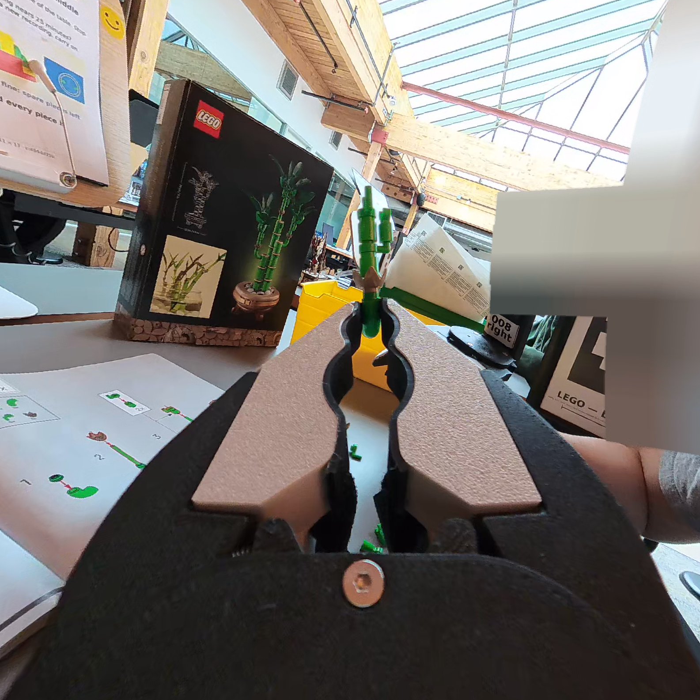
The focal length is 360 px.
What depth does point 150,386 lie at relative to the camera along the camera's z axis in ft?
1.078

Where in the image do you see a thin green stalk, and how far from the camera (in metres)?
[370, 251], 0.140 metres

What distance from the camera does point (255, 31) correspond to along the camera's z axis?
15.455 feet

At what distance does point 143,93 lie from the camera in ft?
8.579

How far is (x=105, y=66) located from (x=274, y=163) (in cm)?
17.3

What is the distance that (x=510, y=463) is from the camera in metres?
0.070

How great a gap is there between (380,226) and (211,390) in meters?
0.272

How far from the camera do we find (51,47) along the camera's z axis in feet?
1.020

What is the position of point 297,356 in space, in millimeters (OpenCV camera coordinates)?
(-14, 1, 103)

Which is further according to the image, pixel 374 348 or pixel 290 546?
pixel 374 348

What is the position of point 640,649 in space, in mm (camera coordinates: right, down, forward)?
(38, 39, 46)

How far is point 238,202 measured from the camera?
40.1cm

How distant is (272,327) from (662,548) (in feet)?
8.457

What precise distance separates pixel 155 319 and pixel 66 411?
0.525 ft

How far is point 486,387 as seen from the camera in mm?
88

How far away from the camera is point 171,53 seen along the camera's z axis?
4.014m

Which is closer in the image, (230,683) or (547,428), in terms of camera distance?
(230,683)
